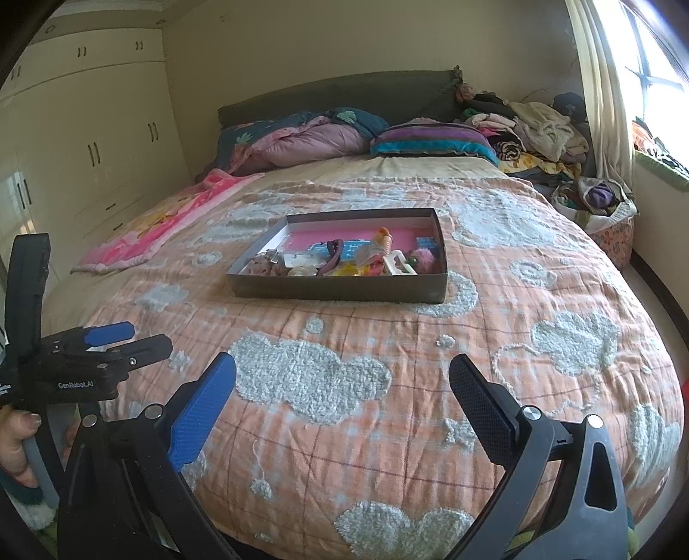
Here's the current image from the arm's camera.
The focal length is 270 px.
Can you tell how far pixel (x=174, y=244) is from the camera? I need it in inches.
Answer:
about 25.4 inches
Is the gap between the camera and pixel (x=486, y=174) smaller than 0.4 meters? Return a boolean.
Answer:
false
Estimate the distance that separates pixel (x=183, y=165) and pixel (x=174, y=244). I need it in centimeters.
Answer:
about 254.2 centimeters
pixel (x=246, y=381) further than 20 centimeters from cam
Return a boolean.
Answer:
true
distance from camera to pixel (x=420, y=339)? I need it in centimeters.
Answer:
about 26.3 centimeters
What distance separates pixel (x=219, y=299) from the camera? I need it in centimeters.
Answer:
about 37.5 centimeters
